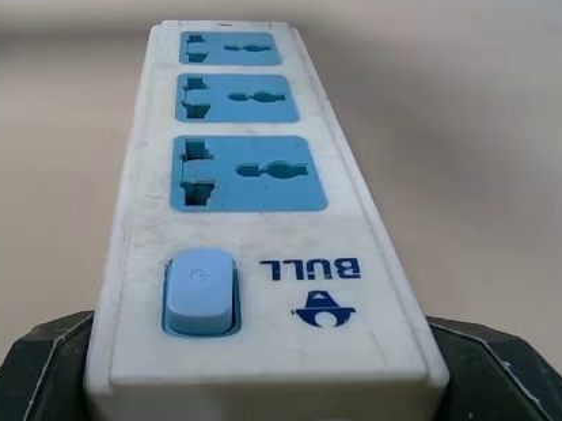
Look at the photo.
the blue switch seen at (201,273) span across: 11 mm.
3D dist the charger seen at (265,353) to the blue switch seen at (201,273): 17 mm.
